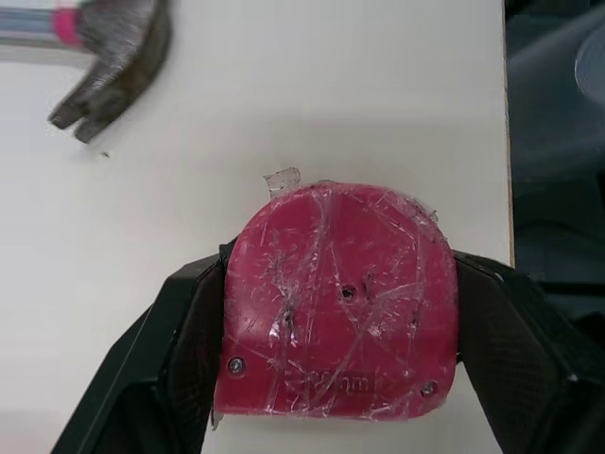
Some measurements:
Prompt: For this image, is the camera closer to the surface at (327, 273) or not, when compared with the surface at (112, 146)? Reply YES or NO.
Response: YES

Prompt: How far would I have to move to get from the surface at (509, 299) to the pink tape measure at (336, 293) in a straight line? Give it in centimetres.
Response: approx. 3.5 cm

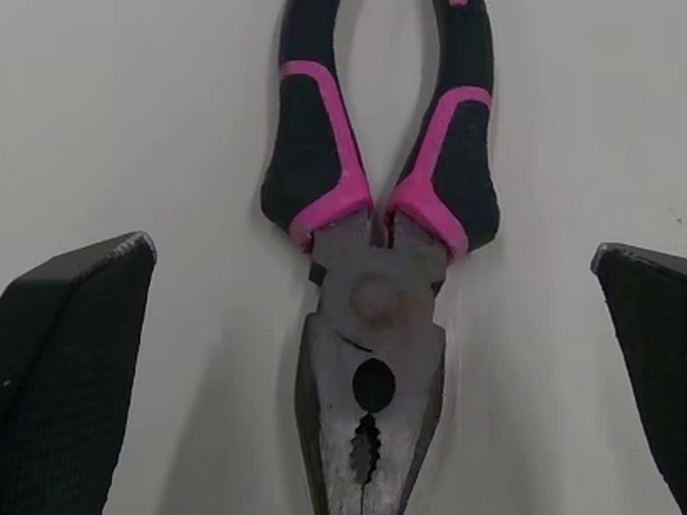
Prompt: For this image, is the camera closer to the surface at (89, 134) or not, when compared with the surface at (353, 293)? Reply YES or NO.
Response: NO

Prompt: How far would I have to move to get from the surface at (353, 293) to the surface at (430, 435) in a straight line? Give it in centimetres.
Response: approx. 2.9 cm

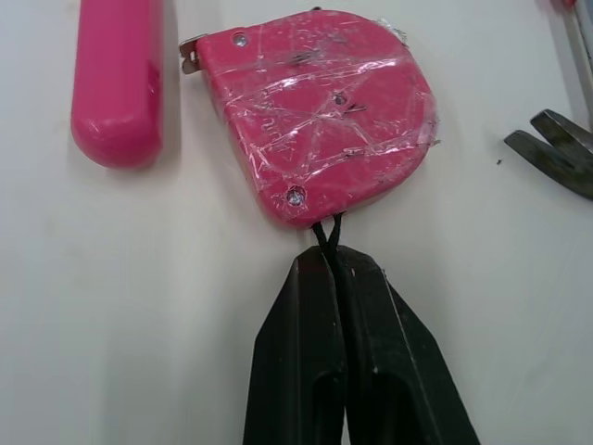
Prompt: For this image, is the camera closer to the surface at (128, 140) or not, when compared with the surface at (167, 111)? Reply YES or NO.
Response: YES

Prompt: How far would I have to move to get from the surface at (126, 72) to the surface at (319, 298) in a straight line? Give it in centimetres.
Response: approx. 7.2 cm

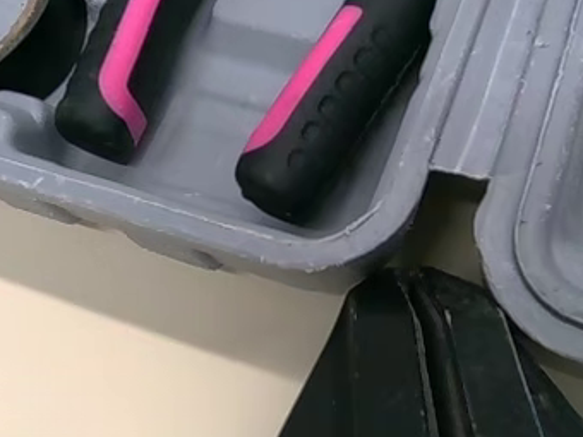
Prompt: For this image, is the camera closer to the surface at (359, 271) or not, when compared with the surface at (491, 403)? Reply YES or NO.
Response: NO

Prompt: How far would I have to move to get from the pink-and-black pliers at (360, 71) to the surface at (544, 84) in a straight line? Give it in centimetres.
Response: approx. 2.6 cm

